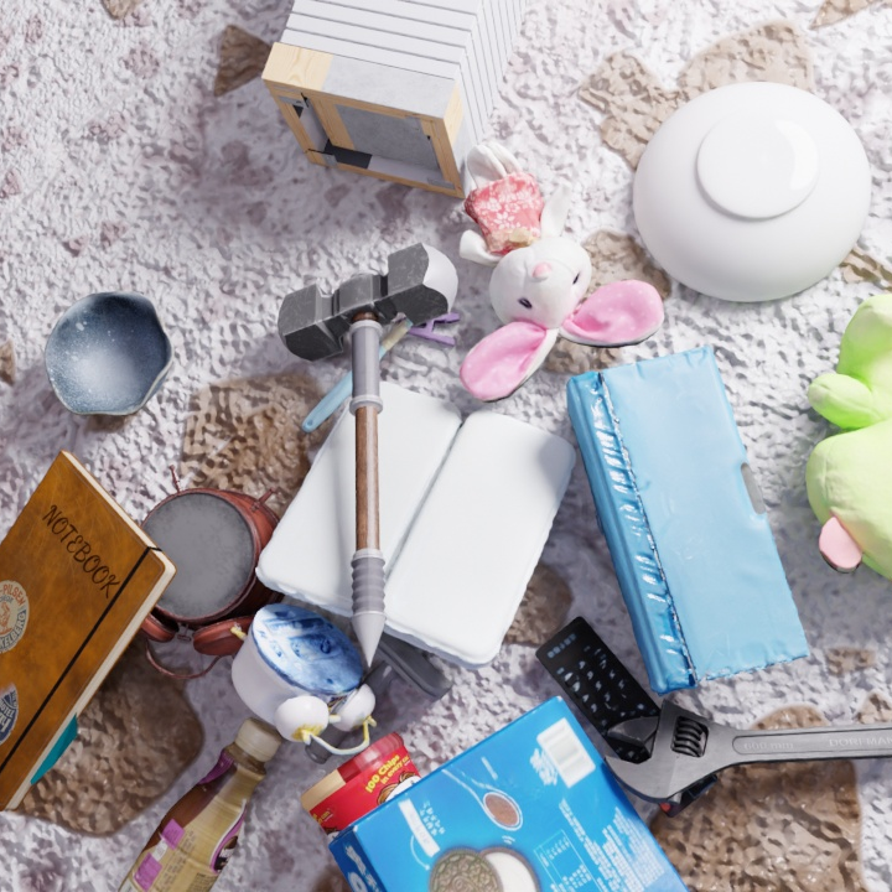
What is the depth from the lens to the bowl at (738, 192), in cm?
86.2
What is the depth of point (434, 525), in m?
0.82
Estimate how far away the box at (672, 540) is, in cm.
81.4
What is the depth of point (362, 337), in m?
0.80
